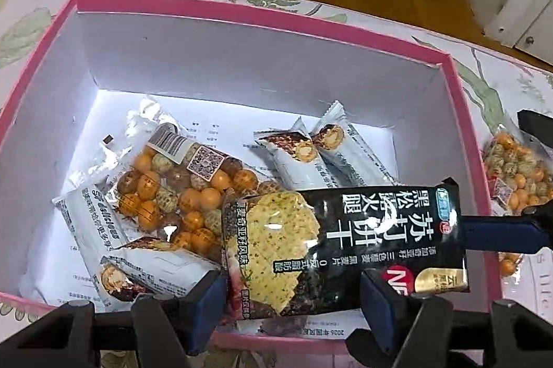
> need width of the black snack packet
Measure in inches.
2.0 inches
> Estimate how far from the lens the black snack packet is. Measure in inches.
6.2 inches
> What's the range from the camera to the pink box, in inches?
10.4 inches
